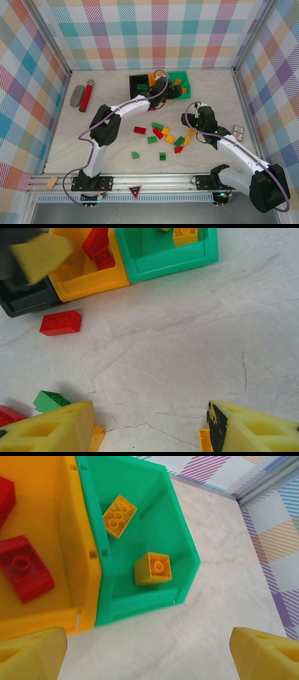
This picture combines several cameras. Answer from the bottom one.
I want the one farther from the camera, the green bin near 154,516 or the spot at 101,483. Answer in JSON.
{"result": "green bin near 154,516"}

The spot at 259,489 and the spot at 54,606: which one is nearer to the camera? Answer in JSON.
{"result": "spot at 54,606"}

Is the spot at 197,583 further back in the scene than the spot at 207,490? Answer in JSON.
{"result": false}

Please tell me whether the spot at 247,485 or the spot at 57,562 is farther from the camera. Answer in JSON.
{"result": "spot at 247,485"}

